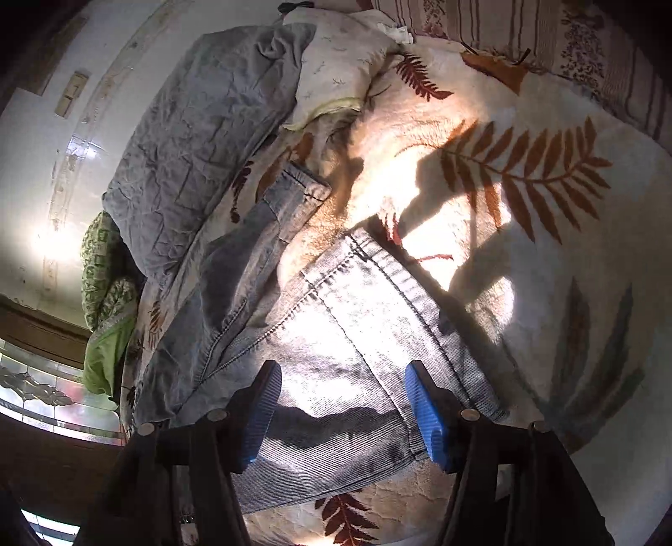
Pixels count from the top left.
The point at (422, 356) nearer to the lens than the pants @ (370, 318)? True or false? true
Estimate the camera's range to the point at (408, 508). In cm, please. 12.8 centimetres
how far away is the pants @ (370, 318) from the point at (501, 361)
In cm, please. 9.2 centimetres
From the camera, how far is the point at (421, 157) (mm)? 193 millimetres
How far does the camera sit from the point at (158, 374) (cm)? 33.1 centimetres
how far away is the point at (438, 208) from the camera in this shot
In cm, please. 17.5 centimetres
